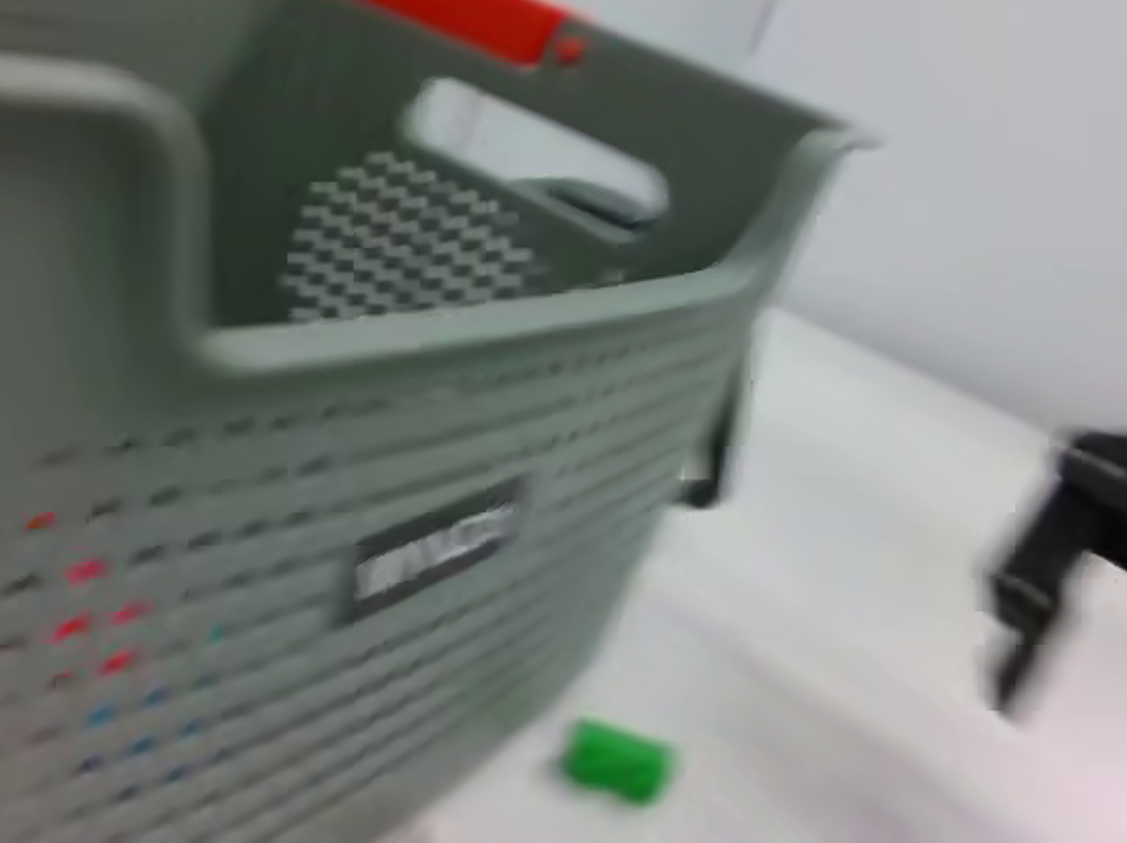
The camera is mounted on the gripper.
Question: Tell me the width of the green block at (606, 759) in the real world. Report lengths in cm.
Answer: Best guess: 1.7 cm.

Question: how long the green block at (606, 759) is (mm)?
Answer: I make the green block at (606, 759) about 31 mm.

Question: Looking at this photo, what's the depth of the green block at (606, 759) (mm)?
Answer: About 368 mm.

